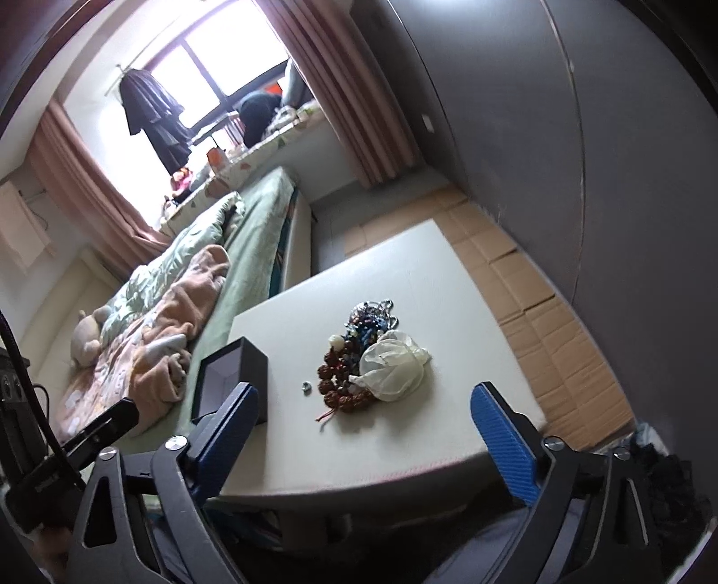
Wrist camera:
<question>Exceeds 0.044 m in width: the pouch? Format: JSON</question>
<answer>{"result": true}</answer>
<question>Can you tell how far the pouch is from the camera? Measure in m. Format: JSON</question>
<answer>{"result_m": 0.274}</answer>
